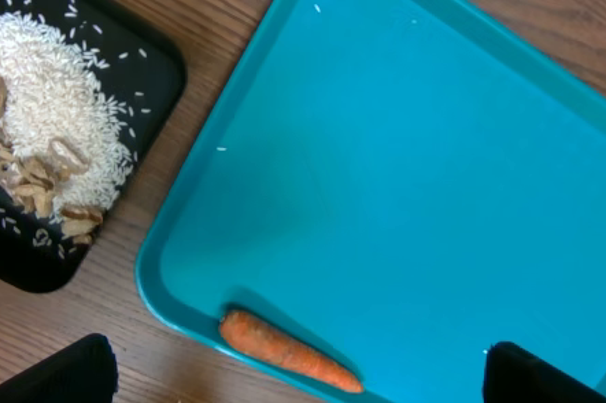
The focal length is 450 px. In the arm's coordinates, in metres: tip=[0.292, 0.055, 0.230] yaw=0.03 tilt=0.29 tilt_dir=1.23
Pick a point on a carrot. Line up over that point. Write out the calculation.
Carrot: pixel (250, 335)
Going straight down, the gripper lands at: (264, 189)
Gap right in the image ~ -0.011 m
Gap up in the image ~ -0.101 m
Image right, in the arm's axes = (cos(yaw), sin(yaw)) = (cos(0.03), sin(0.03)) = (1.000, 0.030)
Image up, in the arm's axes = (-sin(yaw), cos(yaw)) = (-0.030, 1.000)
Move = gap right * image right + gap up * image up = -0.011 * (1.000, 0.030) + (-0.101) * (-0.030, 1.000) = (-0.008, -0.101) m
Goal = tip + move = (0.292, 0.055) + (-0.008, -0.101) = (0.284, -0.046) m
Distance to move = sqrt((-0.008)**2 + (-0.101)**2) = 0.101 m
Already lined up (within 0.02 m)? 0.101 >= 0.02, so no
